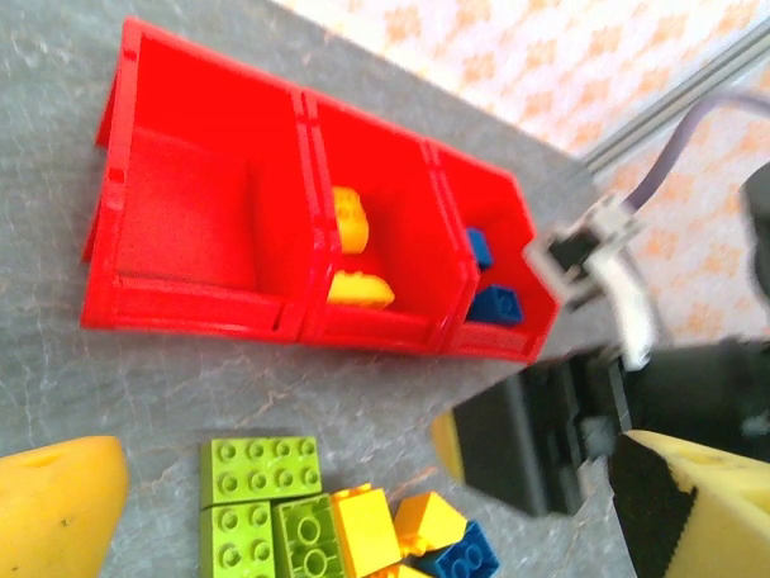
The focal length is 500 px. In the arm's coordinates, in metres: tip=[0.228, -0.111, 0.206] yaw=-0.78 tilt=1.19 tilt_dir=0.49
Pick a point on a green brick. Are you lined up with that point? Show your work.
Green brick: at (236, 546)
Where the gripper would land if it went straight down: (113, 564)
Offset right in the image: about 0.050 m
Offset up in the image: about 0.009 m
Image right, in the arm's axes = (cos(yaw), sin(yaw)) = (cos(-0.78), sin(-0.78)) = (0.711, -0.703)
Image up, in the arm's axes = (-sin(yaw), cos(yaw)) = (0.703, 0.711)
Move = offset right * image right + offset up * image up = 0.050 * (0.711, -0.703) + 0.009 * (0.703, 0.711) = (0.042, -0.029) m
Goal = tip + move = (0.228, -0.111) + (0.042, -0.029) = (0.270, -0.140) m
Length of the move = sqrt(0.042^2 + (-0.029)^2) = 0.051 m
Lined up (within 0.02 m)? 0.051 >= 0.02, so no
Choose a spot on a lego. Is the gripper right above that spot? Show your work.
Lego: at (242, 469)
Where the gripper would land if it went straight down: (113, 564)
Offset right in the image: about 0.049 m
Offset up in the image: about 0.046 m
Image right, in the arm's axes = (cos(yaw), sin(yaw)) = (cos(-0.78), sin(-0.78)) = (0.711, -0.703)
Image up, in the arm's axes = (-sin(yaw), cos(yaw)) = (0.703, 0.711)
Move = offset right * image right + offset up * image up = 0.049 * (0.711, -0.703) + 0.046 * (0.703, 0.711) = (0.067, -0.002) m
Goal = tip + move = (0.228, -0.111) + (0.067, -0.002) = (0.295, -0.113) m
Length of the move = sqrt(0.067^2 + (-0.002)^2) = 0.067 m
Lined up (within 0.02 m)? 0.067 >= 0.02, so no
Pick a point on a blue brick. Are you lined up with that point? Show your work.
Blue brick: at (470, 558)
Where the gripper would land if it went straight down: (113, 564)
Offset right in the image: about 0.210 m
Offset up in the image: about 0.015 m
Image right, in the arm's axes = (cos(yaw), sin(yaw)) = (cos(-0.78), sin(-0.78)) = (0.711, -0.703)
Image up, in the arm's axes = (-sin(yaw), cos(yaw)) = (0.703, 0.711)
Move = offset right * image right + offset up * image up = 0.210 * (0.711, -0.703) + 0.015 * (0.703, 0.711) = (0.160, -0.137) m
Goal = tip + move = (0.228, -0.111) + (0.160, -0.137) = (0.388, -0.248) m
Length of the move = sqrt(0.160^2 + (-0.137)^2) = 0.211 m
Lined up (within 0.02 m)? 0.211 >= 0.02, so no
